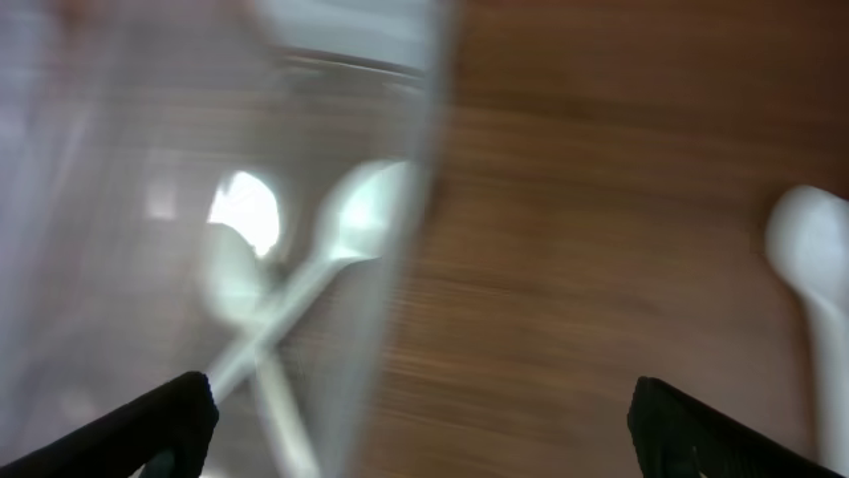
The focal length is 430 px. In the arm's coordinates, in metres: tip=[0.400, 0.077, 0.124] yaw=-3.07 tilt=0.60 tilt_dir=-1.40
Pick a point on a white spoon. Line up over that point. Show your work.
White spoon: at (809, 221)
Where the gripper would land: (439, 345)
Offset right in the picture ~ 0.180 m
Offset up in the picture ~ 0.061 m
Picture right, in the arm's axes = (cos(yaw), sin(yaw)) = (cos(-3.07), sin(-3.07)) = (-0.997, -0.072)
Picture up, in the arm's axes = (-sin(yaw), cos(yaw)) = (0.072, -0.997)
Move = offset right * picture right + offset up * picture up = 0.180 * (-0.997, -0.072) + 0.061 * (0.072, -0.997) = (-0.175, -0.074) m
Goal = tip + move = (0.400, 0.077) + (-0.175, -0.074) = (0.225, 0.003) m
Distance to move = sqrt((-0.175)**2 + (-0.074)**2) = 0.190 m
Lined up before the move (within 0.02 m)? 0.190 >= 0.02, so no
